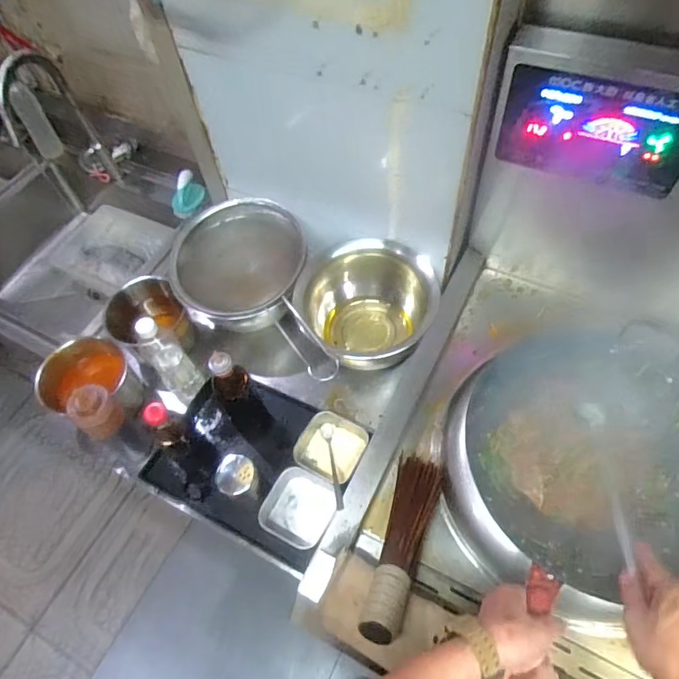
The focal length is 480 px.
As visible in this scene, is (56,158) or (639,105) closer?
(639,105)

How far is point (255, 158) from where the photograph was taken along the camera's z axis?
38.07 inches

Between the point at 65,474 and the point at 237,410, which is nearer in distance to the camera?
the point at 237,410

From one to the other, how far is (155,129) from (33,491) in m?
1.25

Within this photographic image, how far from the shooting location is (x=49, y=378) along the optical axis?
0.83 metres

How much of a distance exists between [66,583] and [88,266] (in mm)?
971

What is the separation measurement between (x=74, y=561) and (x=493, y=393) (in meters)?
1.45

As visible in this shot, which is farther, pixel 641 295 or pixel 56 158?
pixel 56 158

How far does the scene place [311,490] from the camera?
0.81 metres

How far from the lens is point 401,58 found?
2.102 ft

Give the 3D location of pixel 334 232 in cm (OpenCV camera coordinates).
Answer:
(-1.1, -22.5, 101.9)

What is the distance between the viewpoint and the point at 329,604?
656 millimetres

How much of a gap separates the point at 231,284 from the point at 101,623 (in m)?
1.17

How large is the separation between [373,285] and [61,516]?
1351 millimetres

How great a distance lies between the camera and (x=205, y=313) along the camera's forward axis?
956mm

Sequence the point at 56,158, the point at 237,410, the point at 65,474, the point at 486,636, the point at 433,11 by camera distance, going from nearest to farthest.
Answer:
the point at 486,636 → the point at 433,11 → the point at 237,410 → the point at 56,158 → the point at 65,474

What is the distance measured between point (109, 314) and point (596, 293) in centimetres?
92.3

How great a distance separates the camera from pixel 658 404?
0.74 meters

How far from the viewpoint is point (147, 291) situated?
37.11 inches

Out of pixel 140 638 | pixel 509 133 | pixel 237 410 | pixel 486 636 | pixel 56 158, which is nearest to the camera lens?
pixel 486 636

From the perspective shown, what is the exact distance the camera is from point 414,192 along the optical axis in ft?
2.66

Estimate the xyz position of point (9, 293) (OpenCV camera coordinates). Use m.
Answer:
(-0.875, -0.123, 1.287)

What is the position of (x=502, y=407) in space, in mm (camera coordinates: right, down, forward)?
(255, 106, 756)
